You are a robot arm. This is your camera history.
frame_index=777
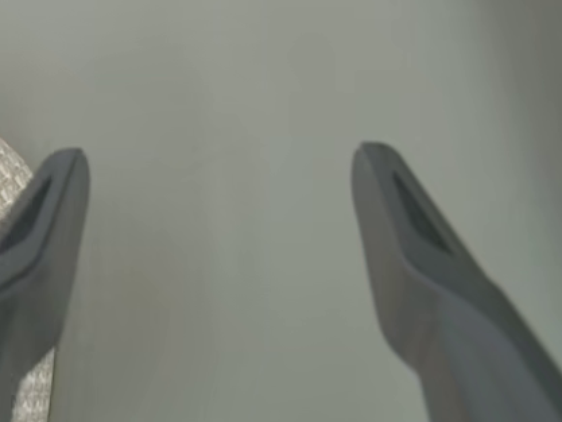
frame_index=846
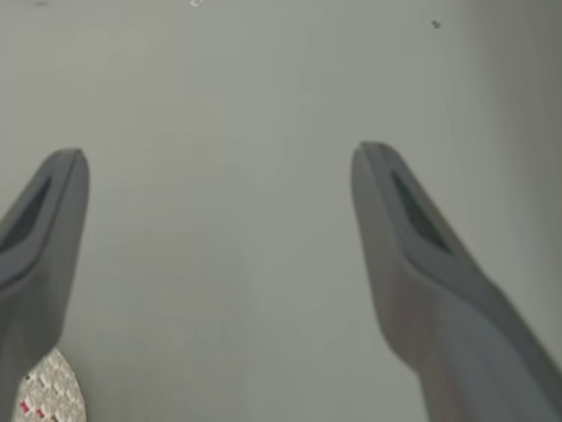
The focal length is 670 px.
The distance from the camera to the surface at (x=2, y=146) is 443 mm.
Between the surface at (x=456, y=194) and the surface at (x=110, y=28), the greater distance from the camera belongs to the surface at (x=110, y=28).
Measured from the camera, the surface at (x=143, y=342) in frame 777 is 341 mm away.
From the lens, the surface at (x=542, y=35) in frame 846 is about 415 mm away.
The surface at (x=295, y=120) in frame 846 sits 417 mm from the camera.
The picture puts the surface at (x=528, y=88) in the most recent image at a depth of 402 mm.
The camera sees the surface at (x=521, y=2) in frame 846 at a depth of 426 mm.
